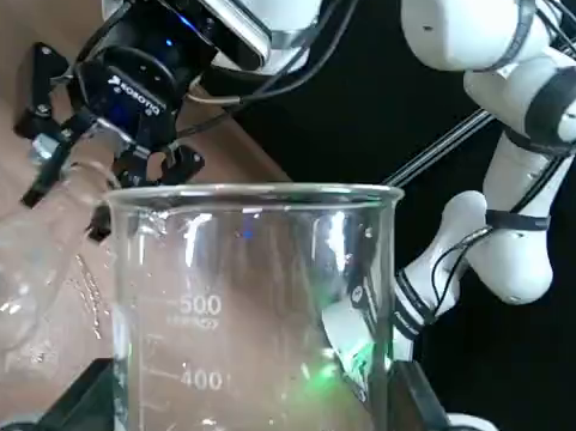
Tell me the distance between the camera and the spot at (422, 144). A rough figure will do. 150 cm
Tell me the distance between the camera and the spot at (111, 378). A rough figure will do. 13 cm
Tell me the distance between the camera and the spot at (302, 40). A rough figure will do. 36 cm
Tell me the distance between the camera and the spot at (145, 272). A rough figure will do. 12 cm
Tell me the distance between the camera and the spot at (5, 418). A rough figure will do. 32 cm
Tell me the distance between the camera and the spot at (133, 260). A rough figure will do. 12 cm
